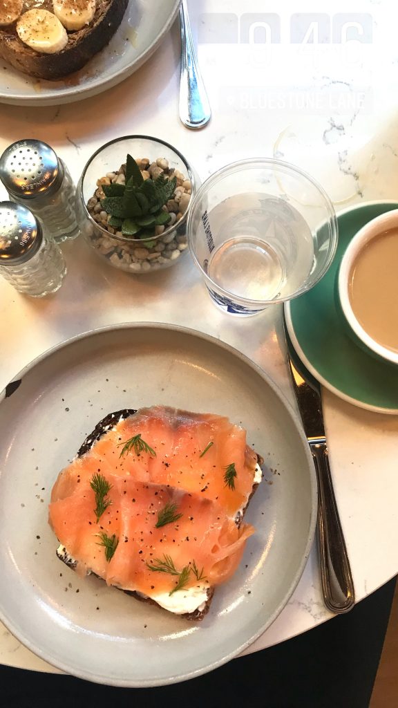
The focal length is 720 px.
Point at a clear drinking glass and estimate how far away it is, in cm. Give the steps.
Position in the image: (260, 234)
Endpoints: (222, 310), (294, 168)
Apparent size = √((294 - 222)² + (310 - 168)²) = 159 px
True size ≈ 11.3 cm
Depth = focal length · true size / apparent size = 720 · 11.3 / 159 = 51.2 cm
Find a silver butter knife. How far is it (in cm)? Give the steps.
Position in the image: (325, 493)
Endpoints: (283, 317), (343, 612)
Apparent size = √((343 - 283)² + (612 - 317)²) = 301 px
True size ≈ 19.7 cm
Depth = focal length · true size / apparent size = 720 · 19.7 / 301 = 47.1 cm
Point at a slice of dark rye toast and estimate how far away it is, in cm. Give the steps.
Position in the image: (137, 595)
Endpoints: (99, 421), (199, 621)
Apparent size = √((199 - 99)² + (621 - 421)²) = 224 px
True size ≈ 14.7 cm
Depth = focal length · true size / apparent size = 720 · 14.7 / 224 = 47.2 cm
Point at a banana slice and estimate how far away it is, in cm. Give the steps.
Position in the image: (41, 31)
Endpoints: (20, 18), (65, 45)
Apparent size = √((65 - 20)² + (45 - 18)²) = 52 px
True size ≈ 3.7 cm
Depth = focal length · true size / apparent size = 720 · 3.7 / 52 = 51.2 cm
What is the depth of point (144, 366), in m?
0.494
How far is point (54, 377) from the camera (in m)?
0.486
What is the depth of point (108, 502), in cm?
45.9
